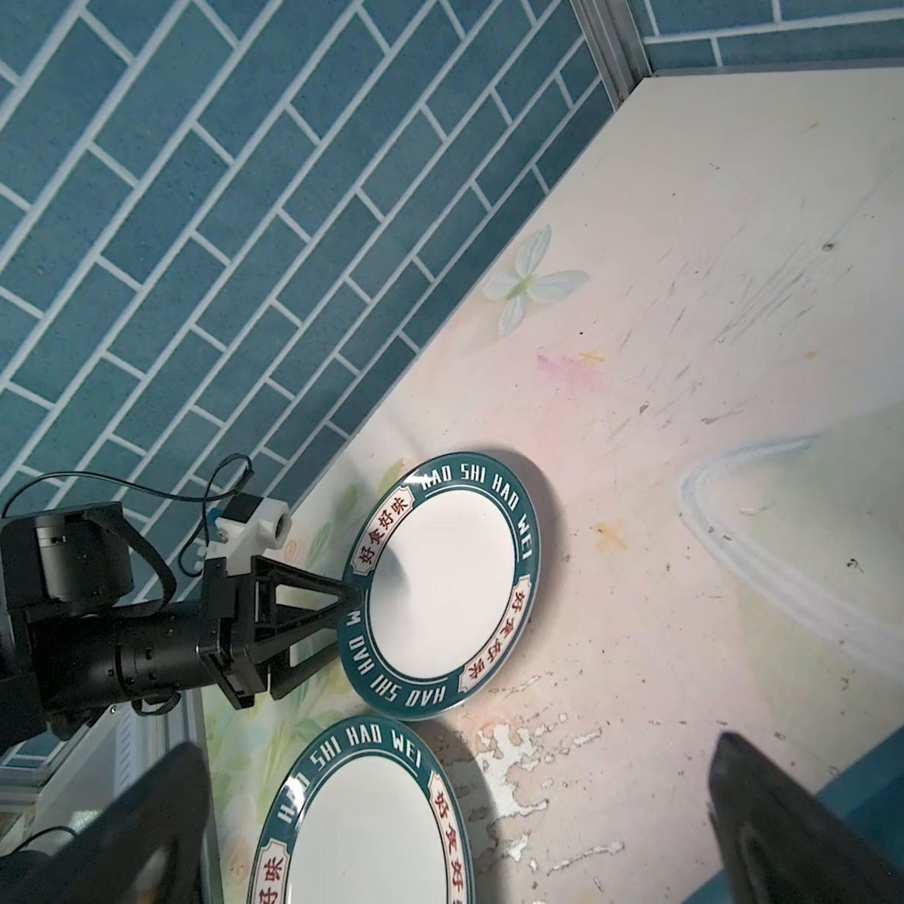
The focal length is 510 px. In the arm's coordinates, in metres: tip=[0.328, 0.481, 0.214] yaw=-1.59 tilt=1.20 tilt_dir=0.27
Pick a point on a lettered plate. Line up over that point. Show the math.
Lettered plate: at (444, 557)
Going straight down, the gripper lands at: (709, 829)
Error right in the picture ≈ -0.139 m
Error up in the picture ≈ 0.167 m
Picture right, in the arm's axes = (cos(yaw), sin(yaw)) = (cos(-1.59), sin(-1.59)) = (-0.019, -1.000)
Picture up, in the arm's axes = (-sin(yaw), cos(yaw)) = (1.000, -0.019)
Move = error right · picture right + error up · picture up = -0.139 · (-0.019, -1.000) + 0.167 · (1.000, -0.019) = (0.170, 0.136) m
Goal = tip + move = (0.328, 0.481) + (0.170, 0.136) = (0.498, 0.617) m
Length of the move = √(0.170² + 0.136²) = 0.218 m
Lined up already (within 0.02 m)? 0.218 ≥ 0.02, so no
